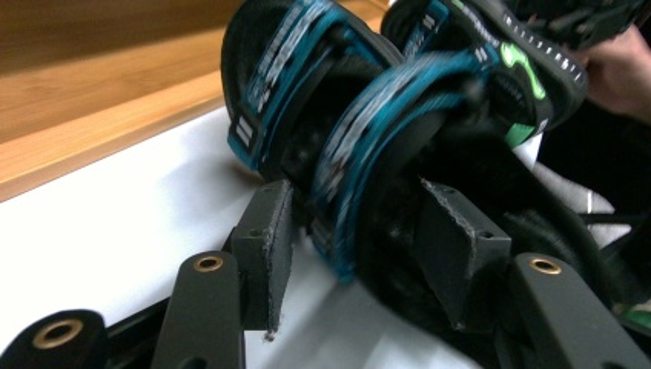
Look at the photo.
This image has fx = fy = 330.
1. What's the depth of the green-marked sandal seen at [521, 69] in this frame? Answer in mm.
262 mm
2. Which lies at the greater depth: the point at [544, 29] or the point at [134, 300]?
the point at [544, 29]
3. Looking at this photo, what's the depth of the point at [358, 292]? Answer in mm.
159 mm
